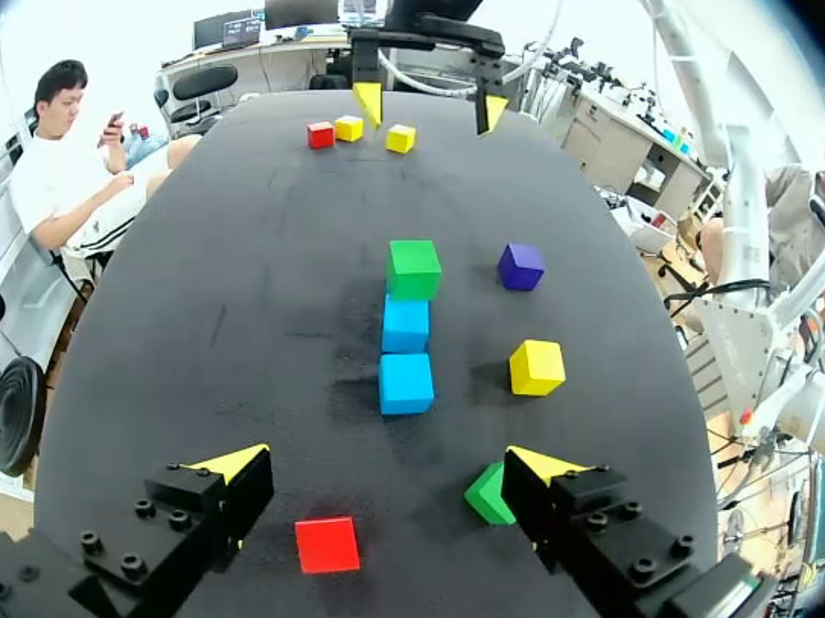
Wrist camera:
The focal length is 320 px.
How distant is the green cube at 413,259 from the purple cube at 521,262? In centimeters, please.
11.3
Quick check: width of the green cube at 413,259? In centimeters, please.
3.3
